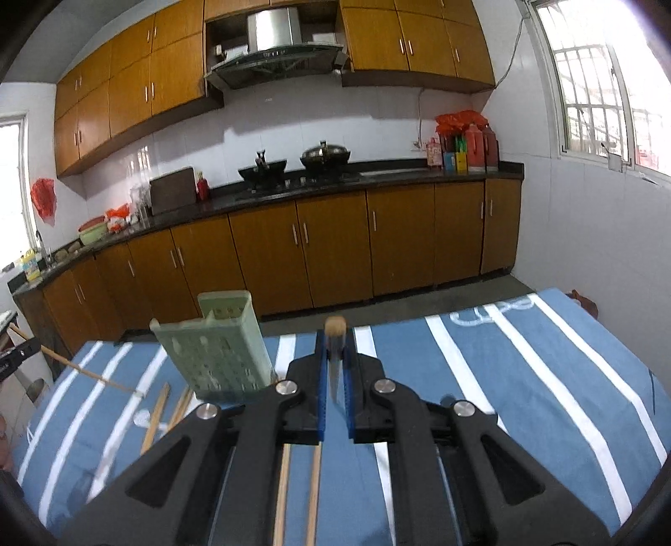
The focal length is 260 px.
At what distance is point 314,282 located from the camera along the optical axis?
1.513 metres

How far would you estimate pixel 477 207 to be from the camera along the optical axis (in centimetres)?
142.5

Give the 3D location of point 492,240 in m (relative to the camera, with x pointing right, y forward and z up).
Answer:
(1.098, 1.532, 0.229)

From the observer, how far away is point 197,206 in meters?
1.525

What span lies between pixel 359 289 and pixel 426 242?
0.505 metres

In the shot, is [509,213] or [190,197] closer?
[509,213]

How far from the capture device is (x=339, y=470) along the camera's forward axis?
0.716 feet

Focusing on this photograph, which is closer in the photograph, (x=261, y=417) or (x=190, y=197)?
(x=261, y=417)

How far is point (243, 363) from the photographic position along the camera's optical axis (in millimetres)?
283

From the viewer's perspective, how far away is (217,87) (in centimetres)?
128.8

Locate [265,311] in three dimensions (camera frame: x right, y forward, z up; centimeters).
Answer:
(-42.9, 155.9, -23.3)

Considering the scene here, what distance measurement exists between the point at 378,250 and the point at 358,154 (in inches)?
31.27

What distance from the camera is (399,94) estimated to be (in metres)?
1.582

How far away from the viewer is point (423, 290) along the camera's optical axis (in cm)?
169.5

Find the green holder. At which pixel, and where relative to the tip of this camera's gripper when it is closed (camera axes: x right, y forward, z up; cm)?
[214,344], offset (-13.8, 13.5, -4.3)

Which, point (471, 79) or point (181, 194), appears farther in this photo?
point (181, 194)

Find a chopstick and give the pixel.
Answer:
[336,326]

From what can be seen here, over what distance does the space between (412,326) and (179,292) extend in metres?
1.498

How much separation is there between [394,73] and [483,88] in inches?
31.43
